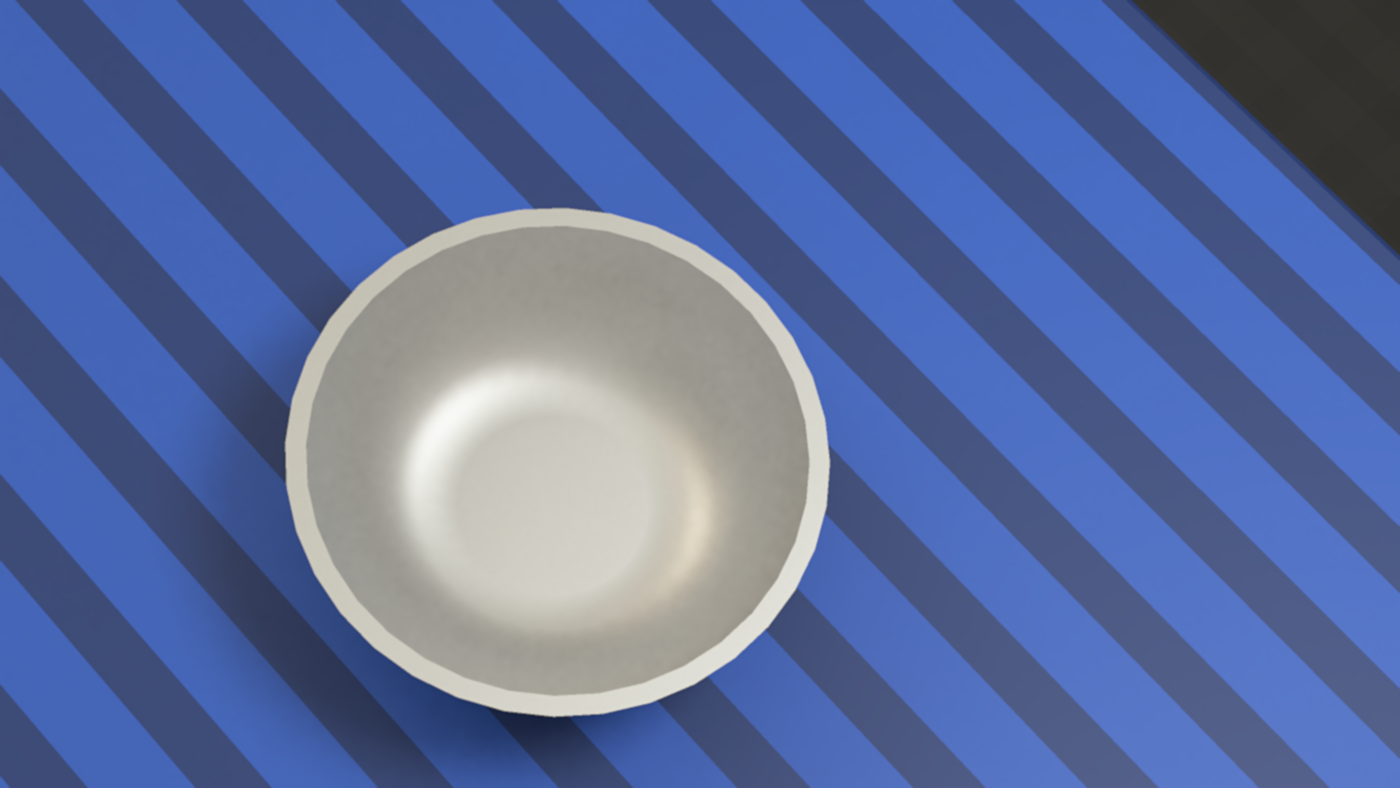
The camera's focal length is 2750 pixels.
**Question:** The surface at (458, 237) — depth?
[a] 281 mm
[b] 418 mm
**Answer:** [b] 418 mm

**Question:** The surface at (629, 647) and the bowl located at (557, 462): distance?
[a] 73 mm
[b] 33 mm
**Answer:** [b] 33 mm

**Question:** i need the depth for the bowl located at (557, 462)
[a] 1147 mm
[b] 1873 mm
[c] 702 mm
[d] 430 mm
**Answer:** [d] 430 mm

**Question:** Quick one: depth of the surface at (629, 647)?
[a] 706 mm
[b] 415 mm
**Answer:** [b] 415 mm

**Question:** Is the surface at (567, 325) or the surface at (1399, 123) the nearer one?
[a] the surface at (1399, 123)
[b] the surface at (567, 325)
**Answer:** [b] the surface at (567, 325)

